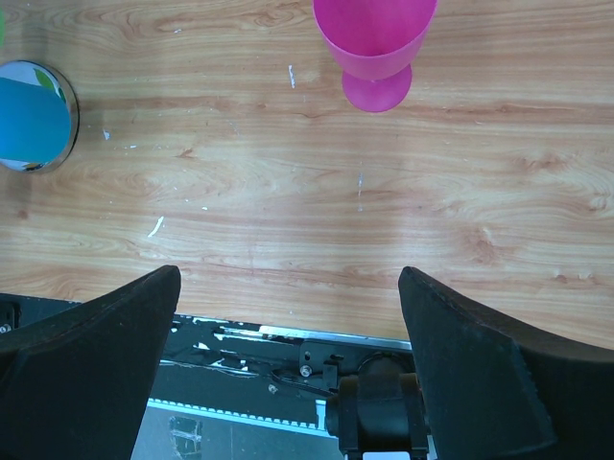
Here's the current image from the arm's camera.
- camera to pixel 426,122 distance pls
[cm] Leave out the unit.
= 40.1
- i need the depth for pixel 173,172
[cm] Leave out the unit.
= 46.5
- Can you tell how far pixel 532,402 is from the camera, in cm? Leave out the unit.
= 6.4
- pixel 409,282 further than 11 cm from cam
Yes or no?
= yes
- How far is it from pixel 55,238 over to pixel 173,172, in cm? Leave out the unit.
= 20.2
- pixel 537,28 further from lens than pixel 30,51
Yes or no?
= no
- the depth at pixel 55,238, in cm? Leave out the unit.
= 50.8
